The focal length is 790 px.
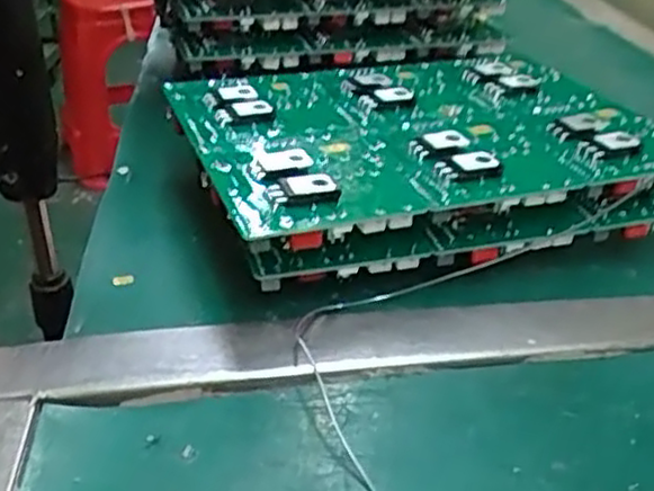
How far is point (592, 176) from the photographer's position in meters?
0.336

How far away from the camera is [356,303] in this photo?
32.2 centimetres

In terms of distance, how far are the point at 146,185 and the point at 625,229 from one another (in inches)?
9.48

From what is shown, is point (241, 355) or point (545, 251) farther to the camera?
point (545, 251)

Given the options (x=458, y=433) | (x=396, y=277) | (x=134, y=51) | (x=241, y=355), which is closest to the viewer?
(x=458, y=433)

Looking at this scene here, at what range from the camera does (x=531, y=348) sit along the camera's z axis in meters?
0.295

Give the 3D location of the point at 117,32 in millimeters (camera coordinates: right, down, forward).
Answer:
(-550, -561, 2115)

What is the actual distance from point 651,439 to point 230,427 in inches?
5.60

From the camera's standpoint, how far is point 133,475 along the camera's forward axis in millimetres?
252

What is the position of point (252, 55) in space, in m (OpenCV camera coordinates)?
(-0.045, -0.115, 0.484)

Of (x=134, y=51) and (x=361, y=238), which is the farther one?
(x=134, y=51)

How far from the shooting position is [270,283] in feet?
1.007

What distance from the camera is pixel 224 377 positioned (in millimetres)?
283

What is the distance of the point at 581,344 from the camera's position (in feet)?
0.978

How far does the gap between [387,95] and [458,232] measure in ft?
0.316

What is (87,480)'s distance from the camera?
0.251 metres

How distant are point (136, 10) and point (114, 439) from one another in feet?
6.520

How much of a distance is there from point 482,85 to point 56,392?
26.8 cm

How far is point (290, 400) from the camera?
0.281 meters

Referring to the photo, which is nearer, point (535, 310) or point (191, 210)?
point (535, 310)

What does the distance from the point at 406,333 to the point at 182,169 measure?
18.8 centimetres

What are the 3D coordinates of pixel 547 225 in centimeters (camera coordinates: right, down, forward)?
(9.4, -0.8, 33.4)

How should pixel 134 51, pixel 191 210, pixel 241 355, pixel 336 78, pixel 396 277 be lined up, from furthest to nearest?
1. pixel 134 51
2. pixel 336 78
3. pixel 191 210
4. pixel 396 277
5. pixel 241 355
